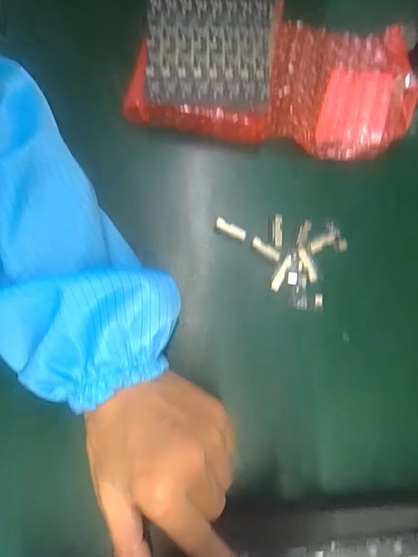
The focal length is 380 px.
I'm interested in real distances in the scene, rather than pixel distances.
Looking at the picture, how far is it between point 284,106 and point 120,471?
28.7 cm

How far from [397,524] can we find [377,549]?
0.019 metres

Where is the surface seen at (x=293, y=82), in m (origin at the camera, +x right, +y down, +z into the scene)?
(0.067, -0.157, 0.325)

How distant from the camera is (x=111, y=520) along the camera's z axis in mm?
207

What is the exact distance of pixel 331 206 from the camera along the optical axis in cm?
30.7

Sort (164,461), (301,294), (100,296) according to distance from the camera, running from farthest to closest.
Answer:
(301,294) > (100,296) > (164,461)

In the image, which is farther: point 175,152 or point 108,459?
point 175,152

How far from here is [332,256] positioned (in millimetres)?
298

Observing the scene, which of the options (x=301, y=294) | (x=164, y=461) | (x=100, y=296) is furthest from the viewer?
(x=301, y=294)

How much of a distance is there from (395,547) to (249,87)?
331mm

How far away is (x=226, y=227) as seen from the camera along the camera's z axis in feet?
0.987

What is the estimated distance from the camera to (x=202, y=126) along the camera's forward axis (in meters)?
0.312

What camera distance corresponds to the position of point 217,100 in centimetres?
30.6

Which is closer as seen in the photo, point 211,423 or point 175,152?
point 211,423

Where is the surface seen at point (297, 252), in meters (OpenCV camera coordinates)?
(0.066, -0.019, 0.296)

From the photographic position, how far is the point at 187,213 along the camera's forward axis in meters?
0.305

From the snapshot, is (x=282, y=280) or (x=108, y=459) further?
(x=282, y=280)

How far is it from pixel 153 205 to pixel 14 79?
0.397ft

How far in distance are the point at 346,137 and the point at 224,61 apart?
0.368 feet

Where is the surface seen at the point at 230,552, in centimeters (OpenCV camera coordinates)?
(1.2, 15.9, 21.0)

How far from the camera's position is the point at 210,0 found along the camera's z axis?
32.0 centimetres

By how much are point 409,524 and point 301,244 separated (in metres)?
0.196

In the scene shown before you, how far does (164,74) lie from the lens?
303 mm
